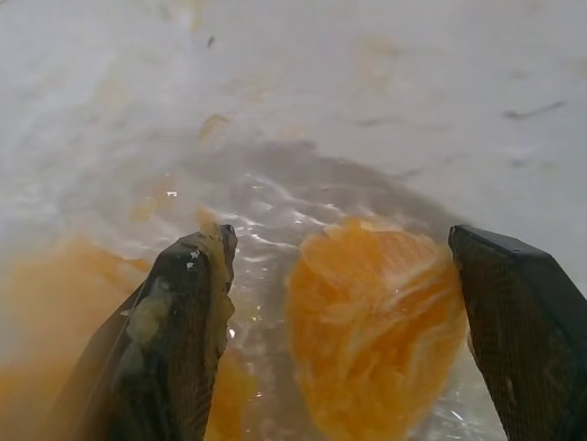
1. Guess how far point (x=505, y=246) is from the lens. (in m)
0.082 m
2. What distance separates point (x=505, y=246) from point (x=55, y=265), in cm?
10.8 cm
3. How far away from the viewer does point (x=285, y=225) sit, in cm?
11.3 cm
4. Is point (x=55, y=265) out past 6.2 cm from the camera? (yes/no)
yes
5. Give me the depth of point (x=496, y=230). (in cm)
10.3 cm
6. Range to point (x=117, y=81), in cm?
12.4 cm
